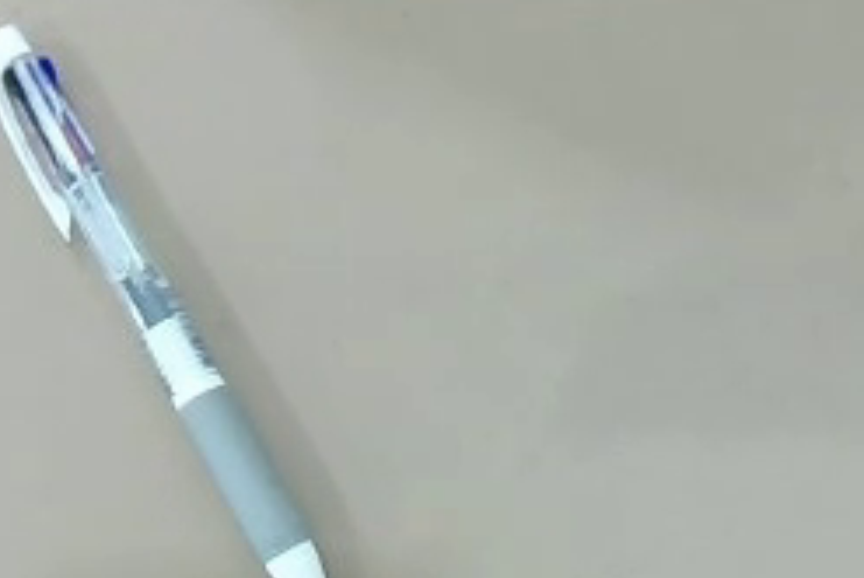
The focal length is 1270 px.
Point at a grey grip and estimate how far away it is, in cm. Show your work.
Location: (243, 471)
Opposite edges: (202, 398), (284, 549)
Apparent span = √((284 - 202)² + (549 - 398)²) = 172 px
Actual span ≈ 3.3 cm
Depth = focal length · actual span / apparent span = 1270 · 3.3 / 172 = 24.4 cm
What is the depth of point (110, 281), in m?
0.259
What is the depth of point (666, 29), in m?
0.249
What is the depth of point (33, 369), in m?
0.260
